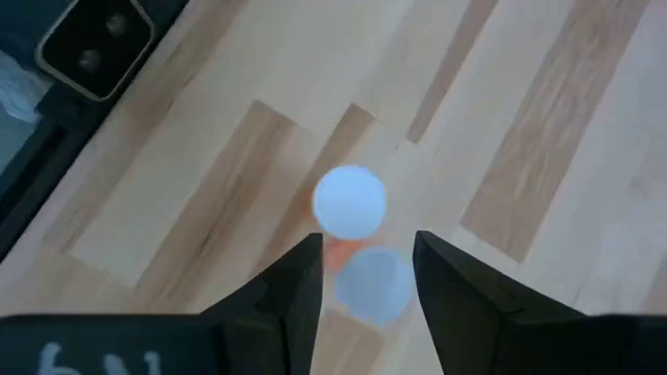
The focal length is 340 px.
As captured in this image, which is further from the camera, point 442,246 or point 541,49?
point 541,49

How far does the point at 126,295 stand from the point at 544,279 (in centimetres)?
22.5

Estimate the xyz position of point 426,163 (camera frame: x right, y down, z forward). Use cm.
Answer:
(4.9, -1.5, 18.8)

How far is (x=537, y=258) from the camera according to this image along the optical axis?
19.8 cm

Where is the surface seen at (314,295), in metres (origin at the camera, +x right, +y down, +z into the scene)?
(-0.006, 0.027, 0.087)

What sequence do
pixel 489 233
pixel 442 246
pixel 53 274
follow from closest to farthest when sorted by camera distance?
pixel 442 246, pixel 53 274, pixel 489 233

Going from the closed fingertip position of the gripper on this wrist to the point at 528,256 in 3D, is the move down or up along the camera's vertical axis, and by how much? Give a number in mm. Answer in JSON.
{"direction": "down", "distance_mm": 21}

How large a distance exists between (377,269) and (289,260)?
0.145 ft

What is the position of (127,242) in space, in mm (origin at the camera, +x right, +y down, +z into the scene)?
(-100, 25, 160)

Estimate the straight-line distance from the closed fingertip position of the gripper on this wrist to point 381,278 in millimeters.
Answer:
15

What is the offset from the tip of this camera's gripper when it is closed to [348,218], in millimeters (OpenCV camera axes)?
(-7, -9, 8)

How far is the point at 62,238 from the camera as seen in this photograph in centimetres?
15.5

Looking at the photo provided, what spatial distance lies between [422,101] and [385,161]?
0.041m

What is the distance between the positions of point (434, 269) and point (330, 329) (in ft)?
0.350

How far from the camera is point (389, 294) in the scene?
0.118 m

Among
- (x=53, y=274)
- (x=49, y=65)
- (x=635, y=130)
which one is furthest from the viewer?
(x=635, y=130)

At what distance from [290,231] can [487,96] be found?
0.137 m

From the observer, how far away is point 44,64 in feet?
0.374

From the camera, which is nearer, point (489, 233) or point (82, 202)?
point (82, 202)

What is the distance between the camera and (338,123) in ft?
0.593

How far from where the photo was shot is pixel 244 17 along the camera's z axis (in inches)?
6.87

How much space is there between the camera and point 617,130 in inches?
8.36

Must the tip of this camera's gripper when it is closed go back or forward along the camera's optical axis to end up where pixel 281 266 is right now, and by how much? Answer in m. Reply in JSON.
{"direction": "back", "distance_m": 0.030}

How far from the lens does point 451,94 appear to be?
193 millimetres

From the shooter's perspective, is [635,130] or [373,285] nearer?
[373,285]

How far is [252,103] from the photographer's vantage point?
17.3 cm

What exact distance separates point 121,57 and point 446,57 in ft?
0.539
